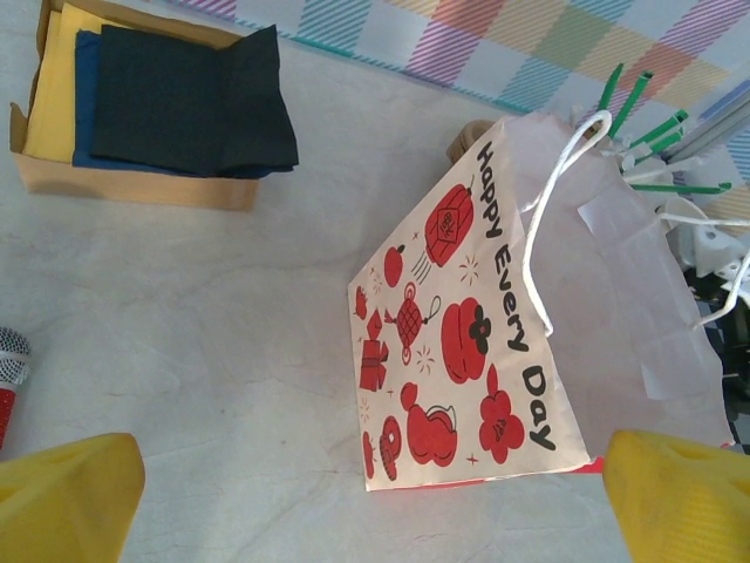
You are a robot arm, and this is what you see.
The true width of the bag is 28.4 cm.
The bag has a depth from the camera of 27.2 cm.
